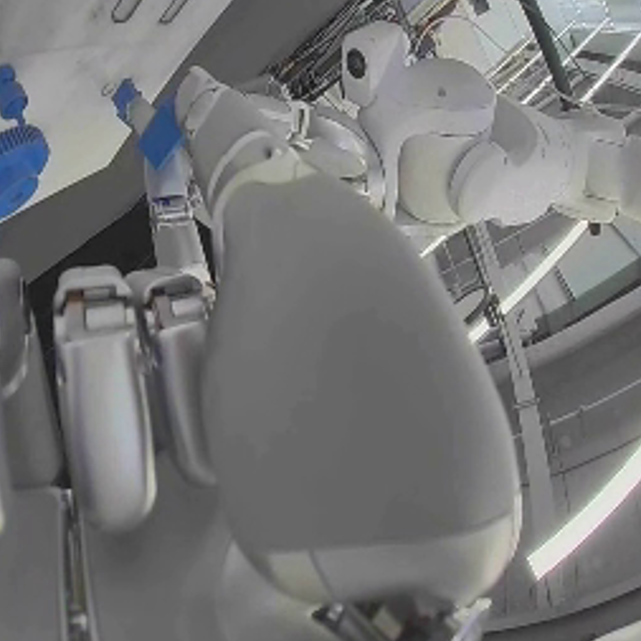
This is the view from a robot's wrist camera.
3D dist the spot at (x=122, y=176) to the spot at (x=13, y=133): 285 mm
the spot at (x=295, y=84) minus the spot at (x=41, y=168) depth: 449 mm
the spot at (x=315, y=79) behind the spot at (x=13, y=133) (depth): 499 mm
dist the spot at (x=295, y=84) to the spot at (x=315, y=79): 48 mm
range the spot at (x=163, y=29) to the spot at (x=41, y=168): 101 mm
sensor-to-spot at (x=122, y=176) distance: 371 mm
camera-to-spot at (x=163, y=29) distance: 143 mm
